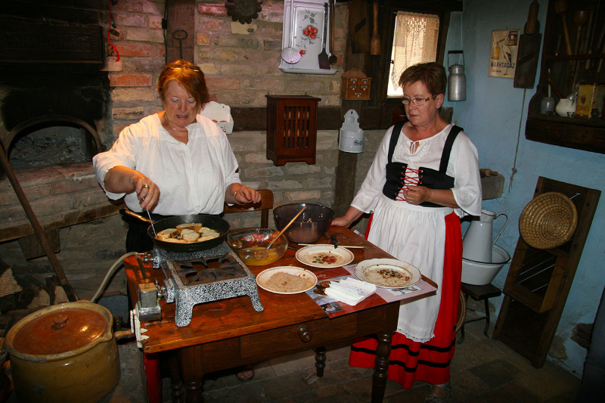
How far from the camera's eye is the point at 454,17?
151 inches

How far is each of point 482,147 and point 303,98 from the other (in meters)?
1.66

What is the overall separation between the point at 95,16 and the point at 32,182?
119 centimetres

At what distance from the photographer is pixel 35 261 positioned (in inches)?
123

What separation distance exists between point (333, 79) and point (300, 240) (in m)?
1.89

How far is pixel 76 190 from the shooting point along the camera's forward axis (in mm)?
3016

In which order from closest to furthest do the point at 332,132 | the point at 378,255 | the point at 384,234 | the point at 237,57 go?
the point at 378,255
the point at 384,234
the point at 237,57
the point at 332,132

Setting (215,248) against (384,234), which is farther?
(384,234)

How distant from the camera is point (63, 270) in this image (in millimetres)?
3043

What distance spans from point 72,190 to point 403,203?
229 centimetres

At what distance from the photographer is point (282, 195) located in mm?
3789

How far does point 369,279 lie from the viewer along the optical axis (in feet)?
6.36

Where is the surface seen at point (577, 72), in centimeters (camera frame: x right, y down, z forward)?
(190, -90, 292)

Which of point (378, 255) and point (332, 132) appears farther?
point (332, 132)

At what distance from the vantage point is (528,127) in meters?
3.17

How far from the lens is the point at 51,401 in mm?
1642

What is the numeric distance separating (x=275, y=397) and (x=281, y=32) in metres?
2.68

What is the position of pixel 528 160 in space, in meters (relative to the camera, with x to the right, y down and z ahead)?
(1.76, -0.32, 3.27)

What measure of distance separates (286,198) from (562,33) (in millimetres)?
2432

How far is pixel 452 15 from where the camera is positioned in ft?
12.6

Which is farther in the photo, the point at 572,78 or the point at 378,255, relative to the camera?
the point at 572,78

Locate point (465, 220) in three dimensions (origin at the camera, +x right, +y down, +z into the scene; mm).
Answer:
(1499, 174, 3875)

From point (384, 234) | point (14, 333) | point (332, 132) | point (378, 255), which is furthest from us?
point (332, 132)
